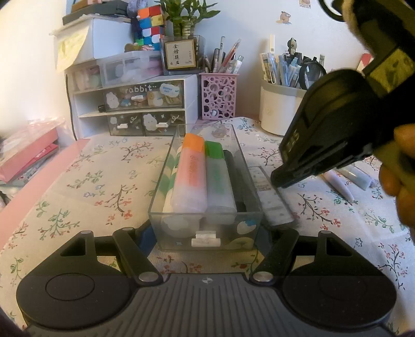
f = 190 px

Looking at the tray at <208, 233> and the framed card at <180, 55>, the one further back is the framed card.
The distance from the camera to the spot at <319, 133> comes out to 0.075 m.
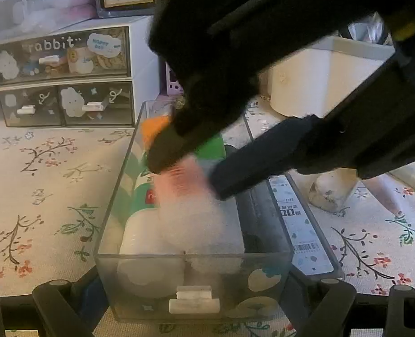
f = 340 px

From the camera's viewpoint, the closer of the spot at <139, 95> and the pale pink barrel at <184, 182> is the pale pink barrel at <184, 182>.
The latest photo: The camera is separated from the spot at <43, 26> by 0.253 m.
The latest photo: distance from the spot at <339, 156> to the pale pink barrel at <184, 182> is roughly 0.064 m
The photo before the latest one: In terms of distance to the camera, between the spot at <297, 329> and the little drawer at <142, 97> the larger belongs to the little drawer at <142, 97>.
